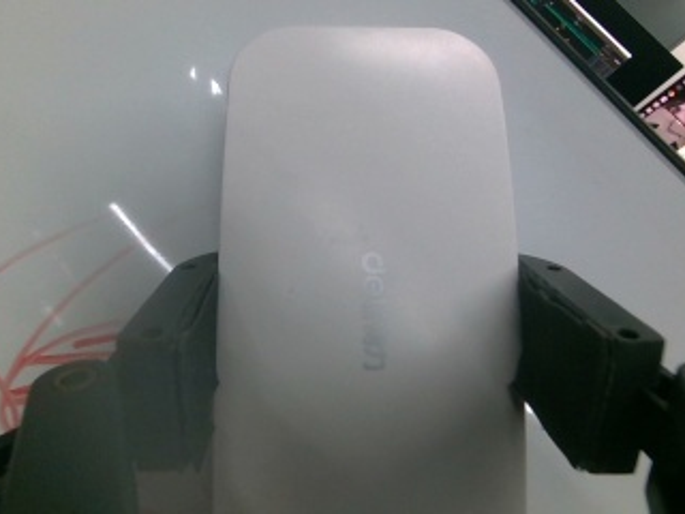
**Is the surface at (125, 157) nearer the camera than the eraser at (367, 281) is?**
no

